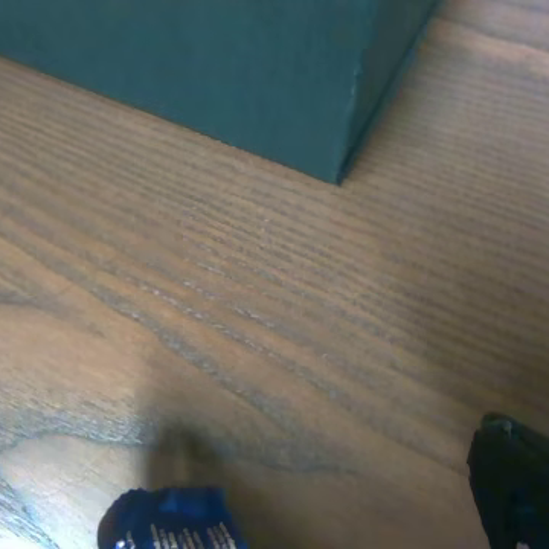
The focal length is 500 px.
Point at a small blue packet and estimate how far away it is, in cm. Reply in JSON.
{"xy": [173, 517], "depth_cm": 11.9}
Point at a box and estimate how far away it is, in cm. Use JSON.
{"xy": [270, 73], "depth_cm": 15.4}
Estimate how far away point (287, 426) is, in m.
0.15
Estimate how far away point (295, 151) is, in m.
0.18
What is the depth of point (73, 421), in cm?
15.1
